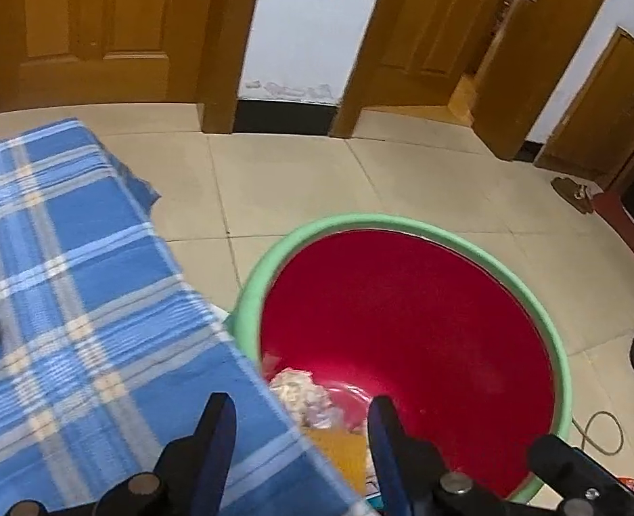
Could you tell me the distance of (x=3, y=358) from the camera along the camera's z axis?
0.513 ft

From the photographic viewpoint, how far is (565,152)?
186.4 centimetres

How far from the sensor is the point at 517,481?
0.757 feet

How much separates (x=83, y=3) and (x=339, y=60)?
85.5 cm

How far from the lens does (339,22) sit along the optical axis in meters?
1.124

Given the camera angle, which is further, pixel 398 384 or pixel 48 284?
pixel 398 384

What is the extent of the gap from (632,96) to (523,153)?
2.547 feet

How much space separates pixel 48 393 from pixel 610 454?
49.98 inches

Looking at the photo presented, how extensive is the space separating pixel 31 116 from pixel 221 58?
2.340 ft

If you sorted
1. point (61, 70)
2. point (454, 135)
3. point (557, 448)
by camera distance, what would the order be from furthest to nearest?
point (454, 135) → point (61, 70) → point (557, 448)

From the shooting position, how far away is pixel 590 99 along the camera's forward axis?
5.258 ft

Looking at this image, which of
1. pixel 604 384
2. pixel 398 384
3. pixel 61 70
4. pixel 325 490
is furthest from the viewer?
pixel 61 70

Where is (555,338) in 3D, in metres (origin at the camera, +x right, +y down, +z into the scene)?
(0.184, 0.058, 0.279)

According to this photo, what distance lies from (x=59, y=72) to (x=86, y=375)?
1407mm

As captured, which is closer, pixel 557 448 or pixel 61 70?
pixel 557 448

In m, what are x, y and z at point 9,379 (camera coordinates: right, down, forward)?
(-0.146, 0.054, 0.151)

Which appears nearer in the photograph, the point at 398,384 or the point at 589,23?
the point at 398,384

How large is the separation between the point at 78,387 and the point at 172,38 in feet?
4.427

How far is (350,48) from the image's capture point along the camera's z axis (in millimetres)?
1207

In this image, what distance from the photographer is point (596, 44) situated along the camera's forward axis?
1.363m

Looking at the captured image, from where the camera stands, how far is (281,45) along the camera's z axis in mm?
1134

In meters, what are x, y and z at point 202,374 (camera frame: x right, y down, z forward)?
(-0.054, 0.054, 0.184)

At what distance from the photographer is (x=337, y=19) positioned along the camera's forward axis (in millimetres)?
1114
